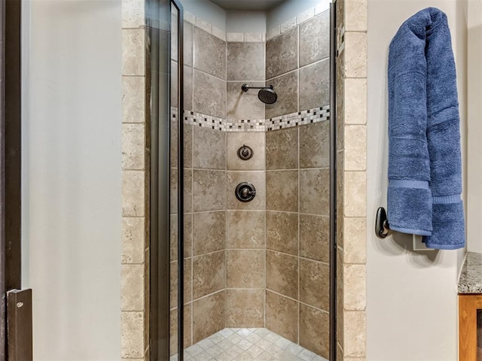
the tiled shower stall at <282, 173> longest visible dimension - 2.0 m
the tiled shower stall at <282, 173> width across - 1.1 m
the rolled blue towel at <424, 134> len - 0.9 m
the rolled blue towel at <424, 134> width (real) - 0.3 m
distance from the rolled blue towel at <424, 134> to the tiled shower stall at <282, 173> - 1.1 m
